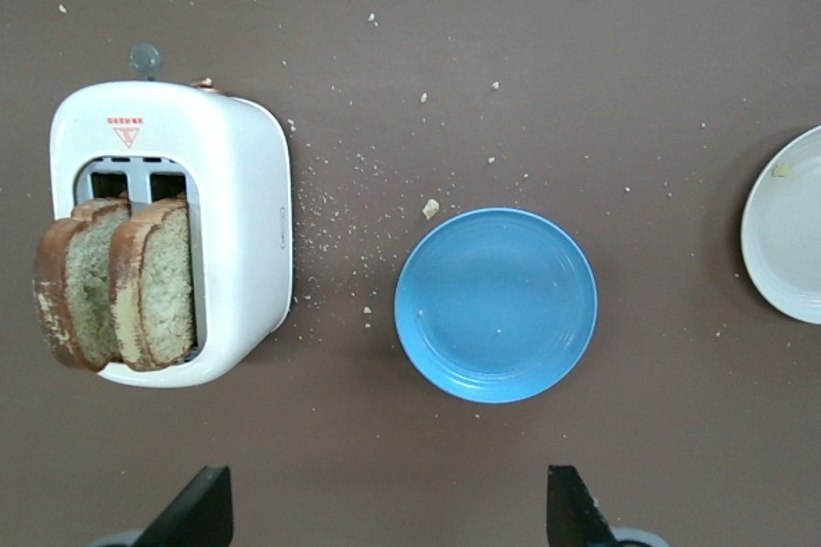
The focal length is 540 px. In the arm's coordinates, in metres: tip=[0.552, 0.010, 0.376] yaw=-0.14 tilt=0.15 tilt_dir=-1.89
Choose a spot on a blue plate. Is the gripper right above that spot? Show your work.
Blue plate: at (496, 290)
Spot straight below the gripper: (424, 252)
Error right in the image ≈ 0.072 m
Error up in the image ≈ -0.042 m
Image right, in the arm's axes = (cos(yaw), sin(yaw)) = (cos(-0.14), sin(-0.14)) = (0.990, -0.140)
Image up, in the arm's axes = (-sin(yaw), cos(yaw)) = (0.140, 0.990)
Move = error right * image right + error up * image up = 0.072 * (0.990, -0.140) + (-0.042) * (0.140, 0.990) = (0.065, -0.052) m
Target = tip + move = (0.552, 0.010) + (0.065, -0.052) = (0.617, -0.042) m
Length of the move = sqrt(0.065^2 + (-0.052)^2) = 0.083 m
Lined up (within 0.02 m)? 0.083 >= 0.02, so no
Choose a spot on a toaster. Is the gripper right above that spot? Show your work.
Toaster: at (148, 140)
Spot straight below the gripper: (424, 252)
Error right in the image ≈ -0.181 m
Error up in the image ≈ 0.107 m
Image right, in the arm's axes = (cos(yaw), sin(yaw)) = (cos(-0.14), sin(-0.14)) = (0.990, -0.140)
Image up, in the arm's axes = (-sin(yaw), cos(yaw)) = (0.140, 0.990)
Move = error right * image right + error up * image up = -0.181 * (0.990, -0.140) + 0.107 * (0.140, 0.990) = (-0.164, 0.131) m
Target = tip + move = (0.552, 0.010) + (-0.164, 0.131) = (0.388, 0.141) m
Length of the move = sqrt((-0.164)^2 + 0.131^2) = 0.210 m
Lined up (within 0.02 m)? 0.210 >= 0.02, so no
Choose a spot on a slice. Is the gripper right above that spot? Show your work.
Slice: at (71, 297)
Spot straight below the gripper: (424, 252)
Error right in the image ≈ -0.206 m
Error up in the image ≈ 0.015 m, after correcting for the viewing angle (in raw pixels, the point is below the landing spot)
Image right, in the arm's axes = (cos(yaw), sin(yaw)) = (cos(-0.14), sin(-0.14)) = (0.990, -0.140)
Image up, in the arm's axes = (-sin(yaw), cos(yaw)) = (0.140, 0.990)
Move = error right * image right + error up * image up = -0.206 * (0.990, -0.140) + 0.015 * (0.140, 0.990) = (-0.202, 0.044) m
Target = tip + move = (0.552, 0.010) + (-0.202, 0.044) = (0.350, 0.054) m
Length of the move = sqrt((-0.202)^2 + 0.044^2) = 0.207 m
Lined up (within 0.02 m)? 0.207 >= 0.02, so no
